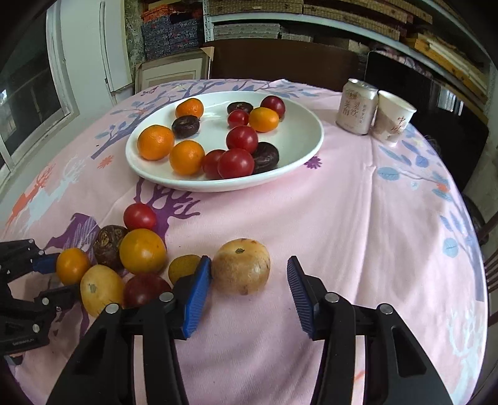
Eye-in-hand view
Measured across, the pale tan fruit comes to 4 cm.
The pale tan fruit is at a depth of 11 cm.
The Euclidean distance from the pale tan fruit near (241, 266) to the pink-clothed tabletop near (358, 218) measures 13 cm.
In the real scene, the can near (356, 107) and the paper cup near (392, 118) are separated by 6 cm, point to point.
